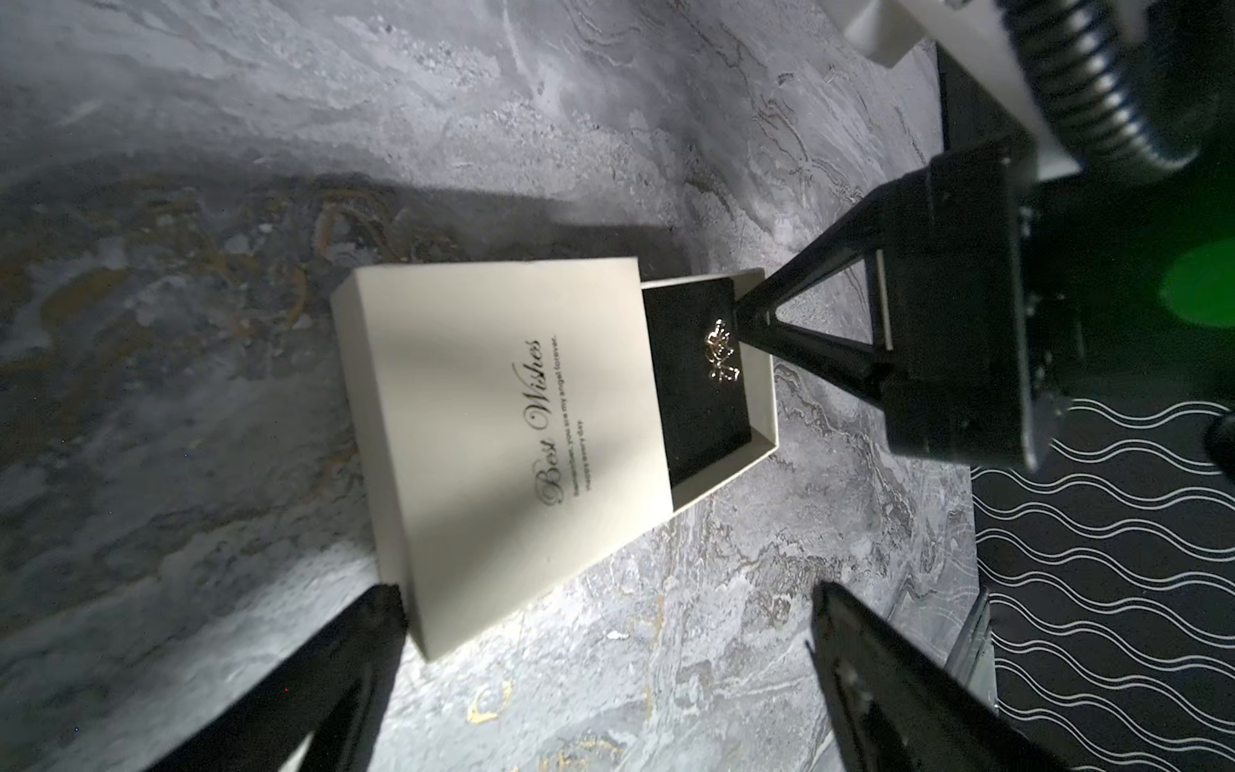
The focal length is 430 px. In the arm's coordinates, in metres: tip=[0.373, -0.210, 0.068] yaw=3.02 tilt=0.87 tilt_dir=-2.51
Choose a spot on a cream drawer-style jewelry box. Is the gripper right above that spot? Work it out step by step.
Cream drawer-style jewelry box: pixel (507, 426)
Spot straight below the gripper: (559, 582)
Offset right in the picture ≈ -0.016 m
Offset up in the picture ≈ 0.038 m
Picture right, in the arm's axes = (cos(yaw), sin(yaw)) = (cos(3.02), sin(3.02)) = (-0.993, 0.121)
Picture up, in the arm's axes = (-sin(yaw), cos(yaw)) = (-0.121, -0.993)
Move = offset right × picture right + offset up × picture up = -0.016 × (-0.993, 0.121) + 0.038 × (-0.121, -0.993) = (0.011, -0.040) m
Target = tip + move = (0.373, -0.210) + (0.011, -0.040) = (0.384, -0.250) m
Length of the move = √(0.011² + (-0.040)²) = 0.041 m
Lined up (within 0.02 m)? 0.041 ≥ 0.02, so no
